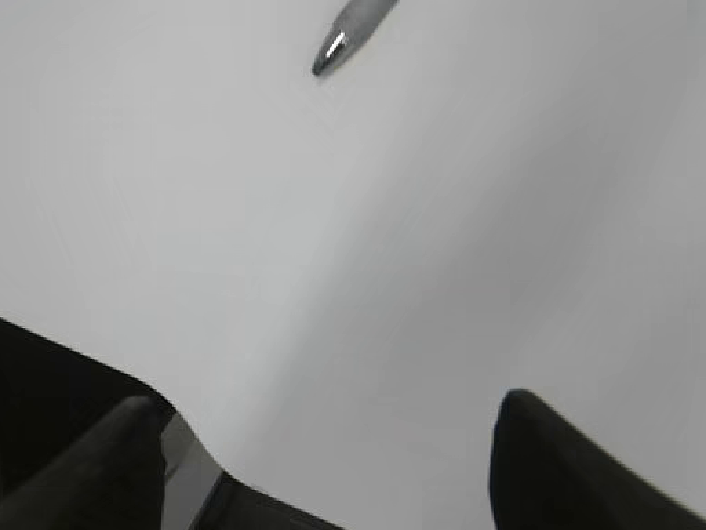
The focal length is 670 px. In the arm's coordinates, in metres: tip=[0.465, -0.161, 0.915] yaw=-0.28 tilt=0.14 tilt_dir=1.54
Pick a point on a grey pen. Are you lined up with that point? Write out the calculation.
Grey pen: at (350, 20)
Where the gripper would land: (335, 270)
Error right in the picture: about 0.005 m
Error up in the picture: about 0.084 m
Picture right, in the arm's axes = (cos(yaw), sin(yaw)) = (cos(-0.28), sin(-0.28)) = (0.961, -0.276)
Picture up, in the arm's axes = (-sin(yaw), cos(yaw)) = (0.276, 0.961)
Move = error right * picture right + error up * picture up = 0.005 * (0.961, -0.276) + 0.084 * (0.276, 0.961) = (0.028, 0.079) m
New position = tip + move = (0.465, -0.161) + (0.028, 0.079) = (0.493, -0.082) m
Distance to move = sqrt(0.028^2 + 0.079^2) = 0.084 m
Lined up (within 0.02 m)? 0.084 >= 0.02, so no
